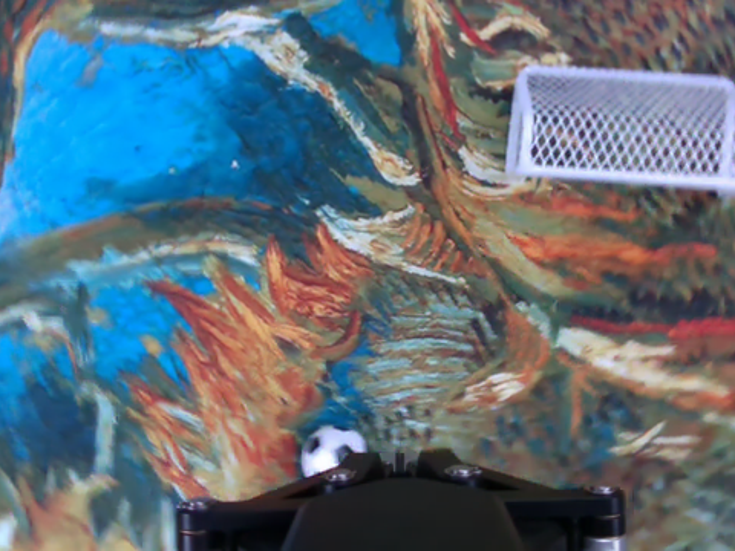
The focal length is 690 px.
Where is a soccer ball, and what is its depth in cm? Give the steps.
Pixel: (333, 443)
Opposite edges: (300, 462), (356, 432)
Size in the image = √((356 - 300)² + (462 - 432)²) = 64 px
Actual size ≈ 3.3 cm
Distance = focal length × actual size / size in the image = 690 × 3.3 / 64 = 35.6 cm
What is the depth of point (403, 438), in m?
0.39
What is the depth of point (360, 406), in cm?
39.0
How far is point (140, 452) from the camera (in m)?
0.40
